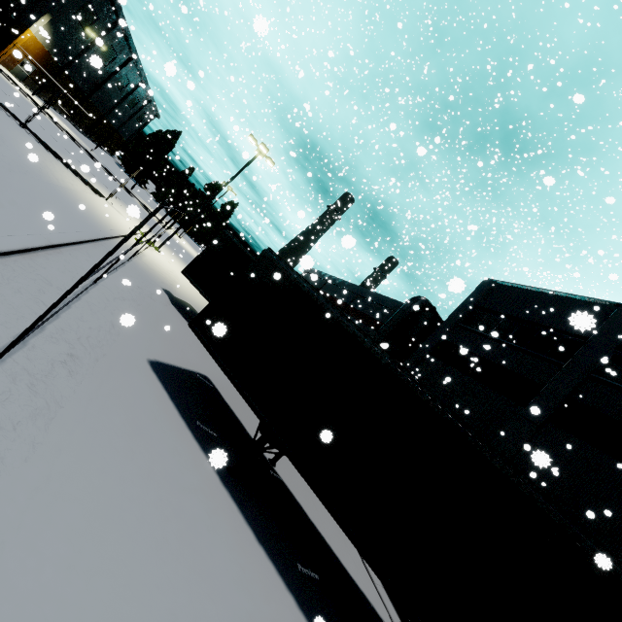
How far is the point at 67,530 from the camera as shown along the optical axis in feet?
11.0

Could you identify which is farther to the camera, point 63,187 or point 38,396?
point 63,187

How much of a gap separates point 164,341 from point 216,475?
16.2ft

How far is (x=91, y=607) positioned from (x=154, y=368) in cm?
529

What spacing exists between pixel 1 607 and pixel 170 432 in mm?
3674

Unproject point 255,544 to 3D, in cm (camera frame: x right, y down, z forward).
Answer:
(-100, 418, 556)

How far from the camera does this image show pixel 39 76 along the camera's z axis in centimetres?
4047

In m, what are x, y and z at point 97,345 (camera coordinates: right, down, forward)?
(-4.40, 0.71, 6.41)

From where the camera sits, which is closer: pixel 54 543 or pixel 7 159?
pixel 54 543

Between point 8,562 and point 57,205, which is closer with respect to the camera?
point 8,562

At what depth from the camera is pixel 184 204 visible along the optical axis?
2734 inches

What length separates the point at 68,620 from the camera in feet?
9.08

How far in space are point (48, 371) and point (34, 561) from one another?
2.70 meters

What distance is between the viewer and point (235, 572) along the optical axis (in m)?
4.69

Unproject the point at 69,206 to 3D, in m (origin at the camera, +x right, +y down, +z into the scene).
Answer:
(-9.38, -4.06, 12.08)

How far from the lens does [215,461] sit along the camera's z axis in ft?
7.78

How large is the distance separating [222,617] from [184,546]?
96 centimetres

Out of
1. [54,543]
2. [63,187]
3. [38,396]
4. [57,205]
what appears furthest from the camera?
[63,187]

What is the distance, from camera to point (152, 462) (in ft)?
16.9

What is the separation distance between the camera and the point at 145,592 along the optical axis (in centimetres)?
346

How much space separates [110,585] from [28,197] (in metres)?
10.9

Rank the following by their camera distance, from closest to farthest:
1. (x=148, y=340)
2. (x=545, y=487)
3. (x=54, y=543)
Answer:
(x=54, y=543)
(x=148, y=340)
(x=545, y=487)

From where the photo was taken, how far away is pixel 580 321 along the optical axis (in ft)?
8.79
